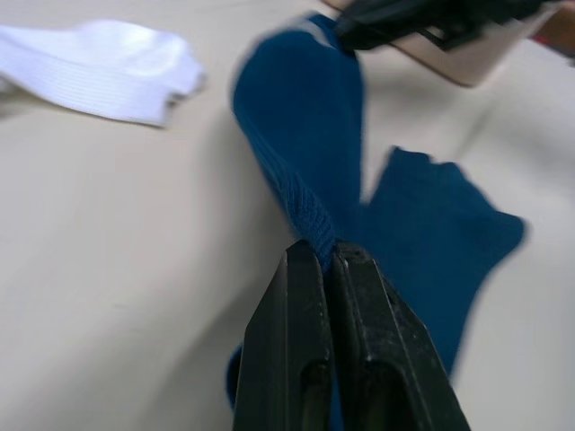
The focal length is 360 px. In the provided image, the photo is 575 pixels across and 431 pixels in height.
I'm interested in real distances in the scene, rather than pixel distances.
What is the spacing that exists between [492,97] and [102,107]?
356mm

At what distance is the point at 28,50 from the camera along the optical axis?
197 mm

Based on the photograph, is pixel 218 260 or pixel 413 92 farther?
pixel 413 92

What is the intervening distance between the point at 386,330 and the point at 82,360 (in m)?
0.108

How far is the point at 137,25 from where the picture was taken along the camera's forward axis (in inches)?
9.50

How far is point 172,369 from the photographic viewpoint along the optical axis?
125 mm

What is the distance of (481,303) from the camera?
0.180 m

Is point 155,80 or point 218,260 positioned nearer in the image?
point 218,260

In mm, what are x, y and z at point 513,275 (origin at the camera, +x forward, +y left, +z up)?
(200, -129, -35)

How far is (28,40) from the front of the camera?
0.207 m

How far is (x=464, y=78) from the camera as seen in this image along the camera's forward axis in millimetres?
360

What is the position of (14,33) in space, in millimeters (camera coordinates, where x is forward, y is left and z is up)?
(208, 159, 106)

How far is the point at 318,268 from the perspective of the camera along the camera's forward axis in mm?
73

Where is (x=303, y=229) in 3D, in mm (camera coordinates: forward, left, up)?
(89, -4, -4)

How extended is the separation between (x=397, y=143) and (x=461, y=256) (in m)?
0.096

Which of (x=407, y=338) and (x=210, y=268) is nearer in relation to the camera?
(x=407, y=338)

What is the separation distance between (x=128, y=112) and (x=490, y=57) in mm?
337

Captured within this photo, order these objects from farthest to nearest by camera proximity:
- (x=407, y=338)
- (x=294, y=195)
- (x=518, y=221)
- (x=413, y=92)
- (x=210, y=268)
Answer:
1. (x=413, y=92)
2. (x=518, y=221)
3. (x=210, y=268)
4. (x=294, y=195)
5. (x=407, y=338)

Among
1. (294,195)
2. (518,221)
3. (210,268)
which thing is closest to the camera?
(294,195)

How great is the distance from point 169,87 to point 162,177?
68 millimetres

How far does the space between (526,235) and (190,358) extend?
0.216 metres

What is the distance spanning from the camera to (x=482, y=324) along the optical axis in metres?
0.172

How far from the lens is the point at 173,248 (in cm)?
15.5
